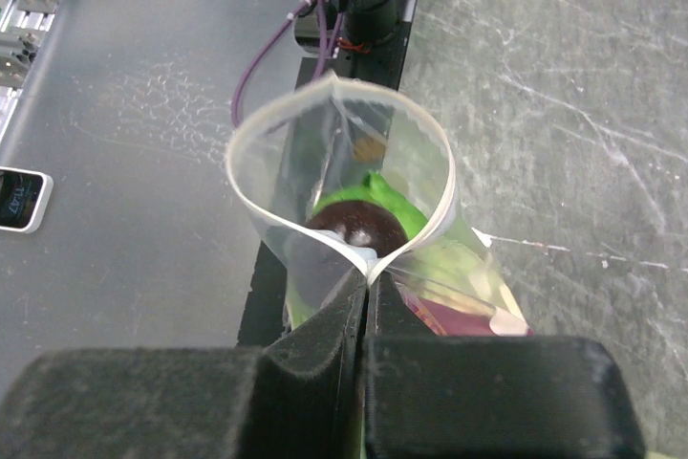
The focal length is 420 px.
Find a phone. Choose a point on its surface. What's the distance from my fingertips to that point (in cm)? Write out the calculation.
Where the fingertips would meet: at (372, 279), depth ~ 14.9 cm
Phone: at (13, 190), depth ~ 50.9 cm
Forward = object depth - fingertip depth = 50.9 - 14.9 = 36.0 cm
Right of the fingertips ~ -45.9 cm
Down from the fingertips ~ -6.4 cm
Straight-line distance = sqrt(forward**2 + right**2 + down**2) = sqrt(36.0**2 + (-45.9)**2 + (-6.4)**2) = 58.7 cm
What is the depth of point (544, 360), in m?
0.033
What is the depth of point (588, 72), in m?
0.488
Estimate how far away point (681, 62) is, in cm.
48.0
